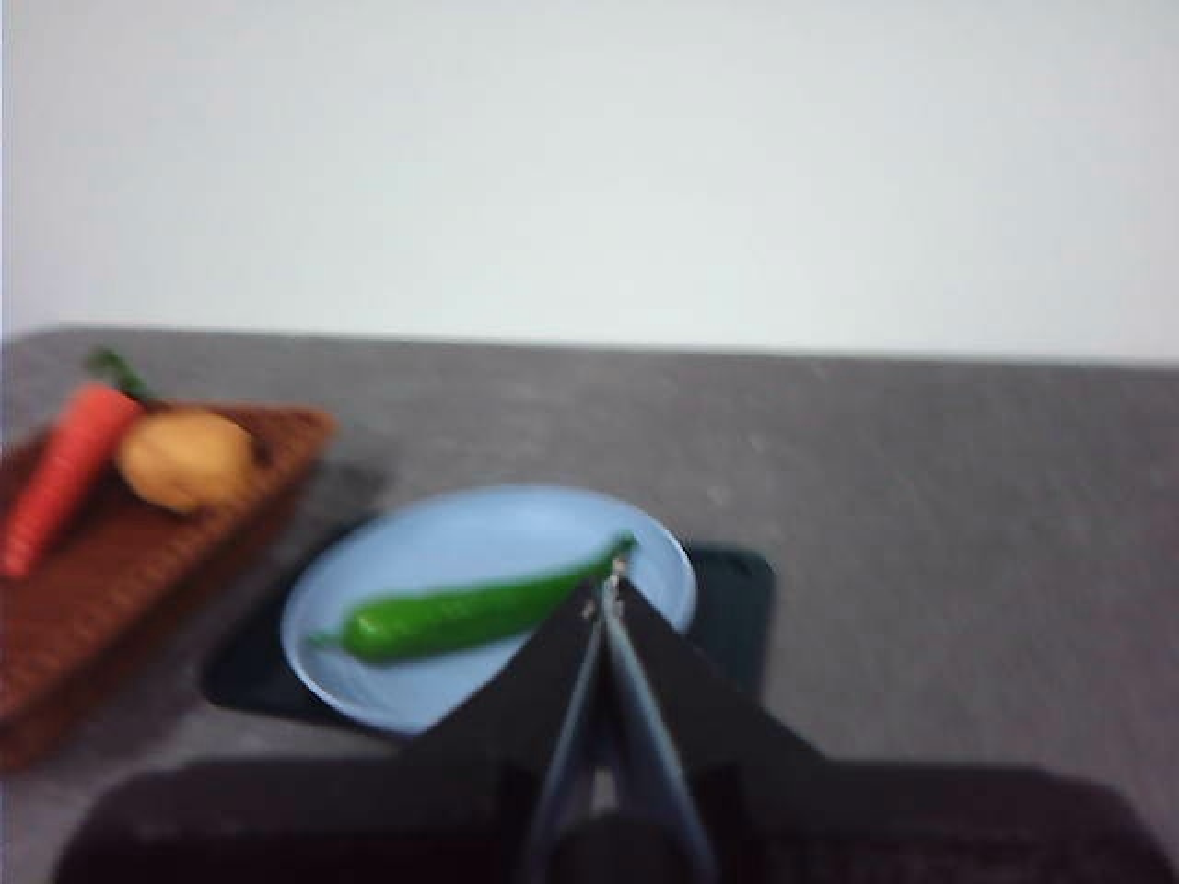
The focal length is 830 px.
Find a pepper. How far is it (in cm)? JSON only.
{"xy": [448, 617], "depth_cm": 39.7}
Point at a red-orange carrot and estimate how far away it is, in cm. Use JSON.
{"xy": [100, 413], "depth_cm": 54.0}
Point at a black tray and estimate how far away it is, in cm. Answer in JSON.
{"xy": [247, 676], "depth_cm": 41.0}
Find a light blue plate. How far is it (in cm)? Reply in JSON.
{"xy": [498, 533], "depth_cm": 49.5}
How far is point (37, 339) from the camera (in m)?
0.94
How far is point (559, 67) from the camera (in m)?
0.70
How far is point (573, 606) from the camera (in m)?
0.12
